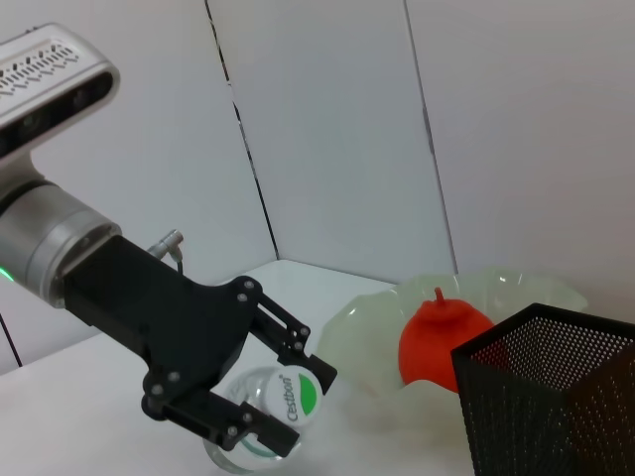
> How far away from the viewer does point [530, 32] sit?
A) 38.6 inches
B) 19.0 inches
B) 19.0 inches
> Need depth of point [316, 269] from the camera.
A) 35.2 inches
B) 18.1 inches
A) 35.2 inches
> Find the distance between point [234, 99] and point [530, 32].
A) 13.1 inches
B) 20.8 inches
B) 20.8 inches
> How far from the camera would you say point [424, 147] is?
A) 40.7 inches
B) 24.6 inches
B) 24.6 inches
> Is point [234, 99] at a shallower depth than point [566, 34]?
A) Yes
B) No
B) No
